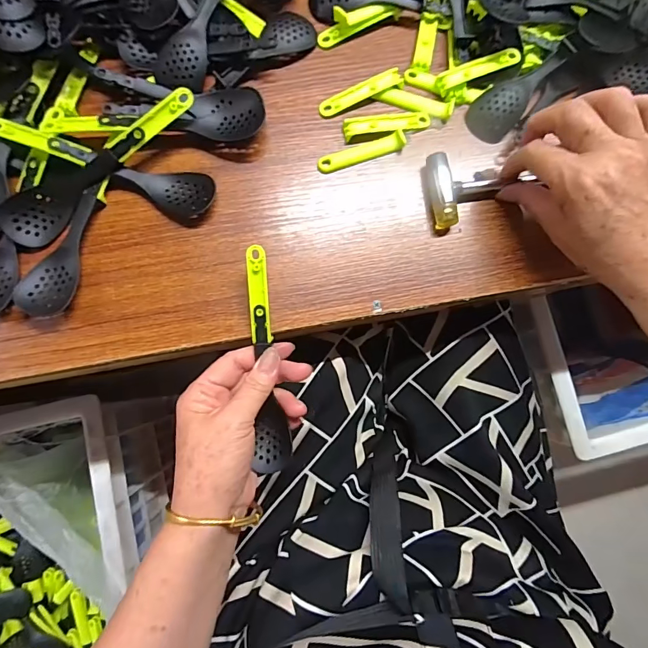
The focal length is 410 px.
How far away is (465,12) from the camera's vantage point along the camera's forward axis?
0.360 meters

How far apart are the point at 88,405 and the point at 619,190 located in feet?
1.906

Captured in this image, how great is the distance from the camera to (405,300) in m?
0.343

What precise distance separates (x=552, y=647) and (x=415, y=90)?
0.407 meters

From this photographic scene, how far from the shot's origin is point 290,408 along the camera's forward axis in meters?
0.320

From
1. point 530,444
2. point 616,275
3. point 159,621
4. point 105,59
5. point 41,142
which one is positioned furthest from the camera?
point 530,444

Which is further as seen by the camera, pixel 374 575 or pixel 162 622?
pixel 374 575

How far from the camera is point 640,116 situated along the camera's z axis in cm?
27.7

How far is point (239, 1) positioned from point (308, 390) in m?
0.356

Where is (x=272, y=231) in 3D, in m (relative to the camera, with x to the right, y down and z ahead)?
(-0.043, -0.077, 0.344)

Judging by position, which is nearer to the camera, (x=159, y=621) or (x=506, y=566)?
(x=159, y=621)

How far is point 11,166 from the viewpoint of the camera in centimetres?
32.9

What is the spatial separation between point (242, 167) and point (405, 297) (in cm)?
17.7

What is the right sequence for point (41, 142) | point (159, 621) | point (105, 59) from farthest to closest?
point (105, 59) > point (41, 142) > point (159, 621)

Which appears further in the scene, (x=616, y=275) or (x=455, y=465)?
(x=455, y=465)

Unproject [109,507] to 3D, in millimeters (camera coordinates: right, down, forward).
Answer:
(-265, 227, 508)

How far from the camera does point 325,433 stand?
0.391m

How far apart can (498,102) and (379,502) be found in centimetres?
35.3

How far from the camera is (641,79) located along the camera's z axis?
358 millimetres

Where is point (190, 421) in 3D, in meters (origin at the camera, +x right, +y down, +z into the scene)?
(-0.095, 0.070, 0.295)

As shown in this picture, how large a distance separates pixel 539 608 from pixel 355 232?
331 mm

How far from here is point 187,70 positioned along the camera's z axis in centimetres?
34.3

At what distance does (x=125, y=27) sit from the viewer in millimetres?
342
